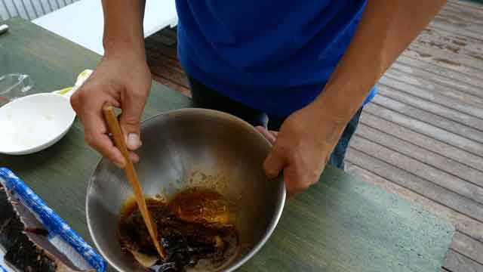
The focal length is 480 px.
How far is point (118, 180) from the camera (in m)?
0.69
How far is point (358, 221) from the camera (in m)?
0.74
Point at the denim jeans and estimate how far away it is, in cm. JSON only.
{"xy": [265, 119], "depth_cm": 92.2}
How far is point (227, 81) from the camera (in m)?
0.82
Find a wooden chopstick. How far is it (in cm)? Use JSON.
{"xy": [131, 175], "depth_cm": 64.4}
